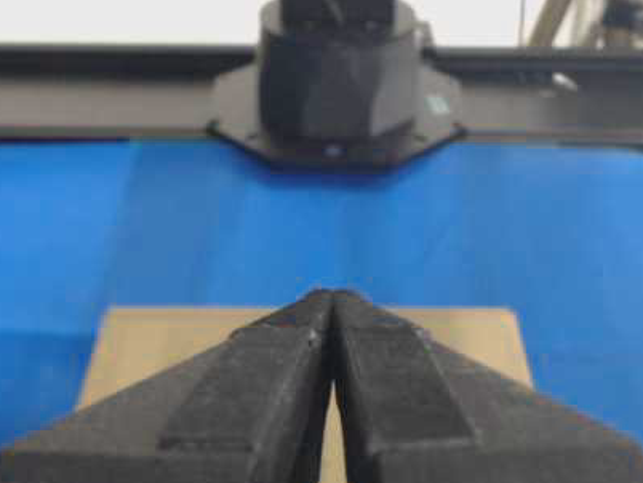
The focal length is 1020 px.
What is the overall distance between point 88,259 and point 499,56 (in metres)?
0.49

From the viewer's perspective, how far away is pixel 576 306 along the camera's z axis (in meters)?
0.62

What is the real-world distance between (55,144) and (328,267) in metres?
0.29

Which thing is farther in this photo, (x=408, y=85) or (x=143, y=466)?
(x=408, y=85)

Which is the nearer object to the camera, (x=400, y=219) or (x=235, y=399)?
(x=235, y=399)

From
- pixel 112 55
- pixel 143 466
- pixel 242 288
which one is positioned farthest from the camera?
pixel 112 55

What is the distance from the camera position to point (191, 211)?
728mm

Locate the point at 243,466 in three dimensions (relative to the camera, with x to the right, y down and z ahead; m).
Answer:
(-0.007, 0.020, 0.092)

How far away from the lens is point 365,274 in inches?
25.74

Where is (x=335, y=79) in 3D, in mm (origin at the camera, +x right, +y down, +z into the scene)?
(10, -121, 760)

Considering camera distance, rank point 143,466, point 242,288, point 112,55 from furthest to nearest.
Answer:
point 112,55 > point 242,288 > point 143,466

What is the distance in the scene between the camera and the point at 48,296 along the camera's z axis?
632 millimetres

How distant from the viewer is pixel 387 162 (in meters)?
0.77

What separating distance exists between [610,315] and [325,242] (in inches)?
7.66

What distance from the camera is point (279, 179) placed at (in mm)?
775

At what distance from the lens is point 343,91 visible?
2.510ft

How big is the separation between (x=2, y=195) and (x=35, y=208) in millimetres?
36

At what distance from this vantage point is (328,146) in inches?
30.94

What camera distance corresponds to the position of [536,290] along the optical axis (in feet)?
2.10

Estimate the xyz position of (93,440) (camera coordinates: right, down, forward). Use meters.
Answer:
(-0.022, 0.019, 0.097)

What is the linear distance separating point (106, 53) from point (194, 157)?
0.21 metres

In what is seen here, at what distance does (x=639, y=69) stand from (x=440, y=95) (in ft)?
0.75

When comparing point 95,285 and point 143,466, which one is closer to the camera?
point 143,466
